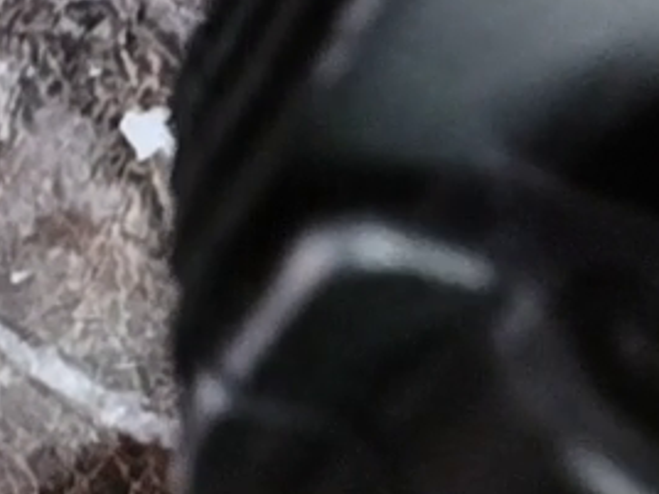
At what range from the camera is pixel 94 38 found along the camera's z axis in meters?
0.101

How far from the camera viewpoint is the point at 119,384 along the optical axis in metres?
0.104

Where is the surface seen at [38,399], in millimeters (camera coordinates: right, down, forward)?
(-35, 19, 98)

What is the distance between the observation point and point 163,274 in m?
0.106

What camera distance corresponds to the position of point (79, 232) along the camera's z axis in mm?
101

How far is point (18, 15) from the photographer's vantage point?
0.095 metres

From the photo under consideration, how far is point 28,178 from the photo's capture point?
0.318ft

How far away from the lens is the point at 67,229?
0.100 meters

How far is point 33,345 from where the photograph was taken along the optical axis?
9.8 cm

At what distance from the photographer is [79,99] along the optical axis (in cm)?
10.0

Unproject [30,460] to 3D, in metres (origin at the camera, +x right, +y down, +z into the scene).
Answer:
(-0.036, 0.027, 0.098)
